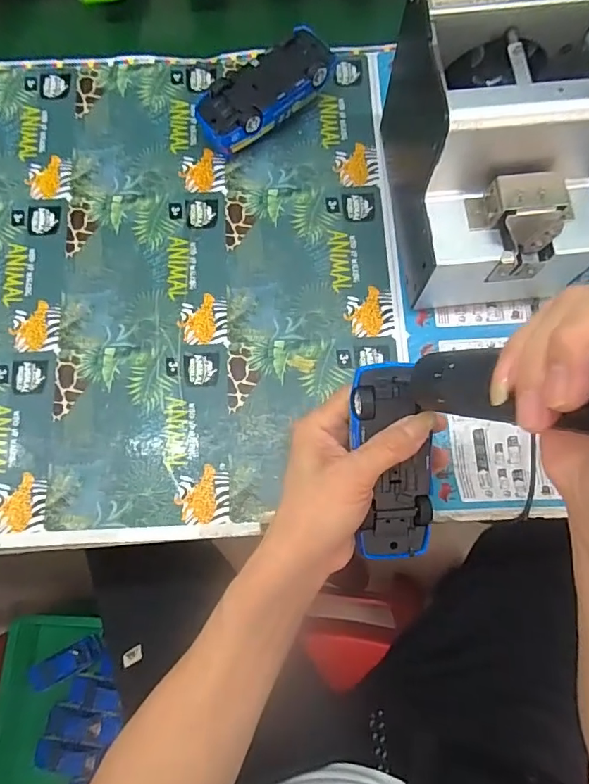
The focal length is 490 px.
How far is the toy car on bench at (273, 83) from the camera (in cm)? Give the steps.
Edges: (202, 135), (330, 49)
Actual size ≈ 13.9 cm
Apparent size = √((330 - 202)² + (135 - 49)²) = 154 px
Depth = focal length × actual size / apparent size = 490 × 13.9 / 154 = 44.2 cm
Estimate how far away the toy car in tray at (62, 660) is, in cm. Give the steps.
Edges: (30, 684), (103, 644)
Actual size ≈ 15.6 cm
Apparent size = √((103 - 30)² + (684 - 644)²) = 83 px
Depth = focal length × actual size / apparent size = 490 × 15.6 / 83 = 92.1 cm
